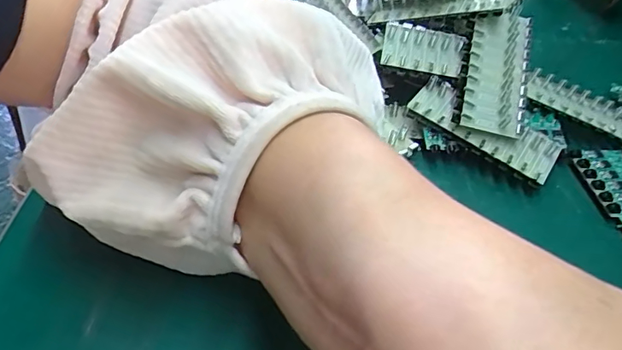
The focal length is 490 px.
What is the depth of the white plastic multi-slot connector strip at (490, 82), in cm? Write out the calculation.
Opposite edges: (506, 13), (489, 133)
Actual size ≈ 6.7 cm
Apparent size = sqrt((506 - 489)^2 + (133 - 13)^2) = 121 px
Distance = focal length * actual size / apparent size = 490 * 6.7 / 121 = 27.1 cm
